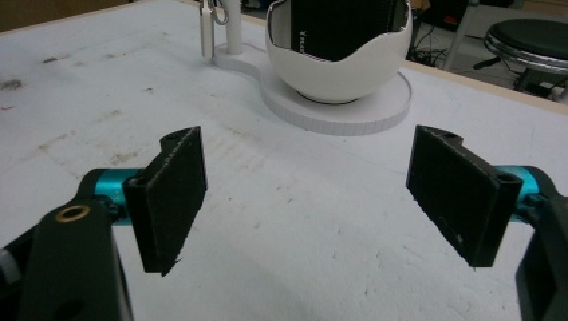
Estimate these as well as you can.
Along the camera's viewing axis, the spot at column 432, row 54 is one hundred eighty-six centimetres out.
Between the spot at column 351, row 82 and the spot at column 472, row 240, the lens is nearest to the spot at column 472, row 240.
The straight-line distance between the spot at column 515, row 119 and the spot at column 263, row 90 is twenty-seven centimetres.
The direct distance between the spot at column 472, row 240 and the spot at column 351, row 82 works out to nineteen centimetres.
